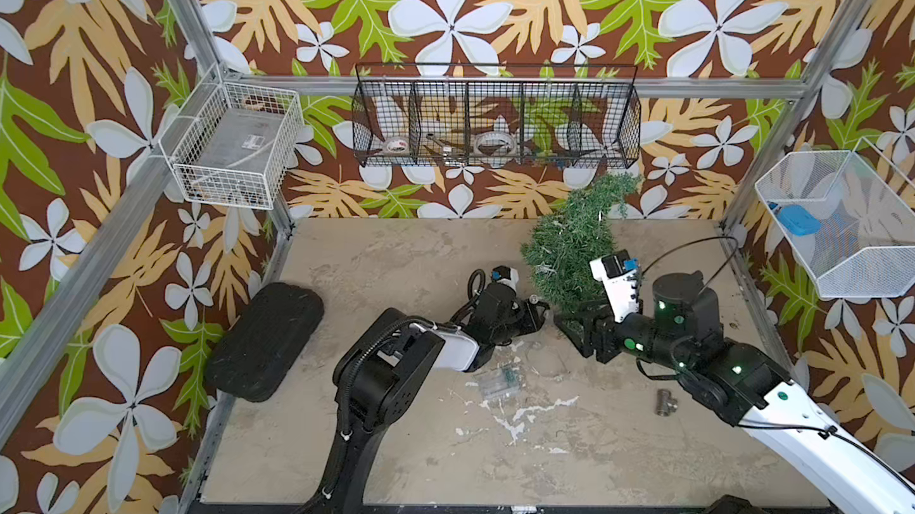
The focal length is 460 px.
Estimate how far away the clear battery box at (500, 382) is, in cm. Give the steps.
Physical span: about 9.4 cm
Endpoints: (478, 388), (522, 376)
Span in the image = sqrt((522 - 478)^2 + (388 - 376)^2) = 46 px
Distance = focal length * physical span / span in the image = 460 * 9.4 / 46 = 94.0 cm
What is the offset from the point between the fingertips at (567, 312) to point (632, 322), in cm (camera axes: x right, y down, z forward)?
7.0, 0.4, -10.0
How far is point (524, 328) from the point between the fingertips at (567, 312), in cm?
21.3
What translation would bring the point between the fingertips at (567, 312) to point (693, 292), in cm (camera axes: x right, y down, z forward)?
11.2, -4.0, -18.8
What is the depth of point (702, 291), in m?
0.533
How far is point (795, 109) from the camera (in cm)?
98.4
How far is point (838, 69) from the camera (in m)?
0.904
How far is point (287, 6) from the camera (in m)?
0.848
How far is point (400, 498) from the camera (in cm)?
81.2
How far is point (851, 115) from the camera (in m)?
0.859
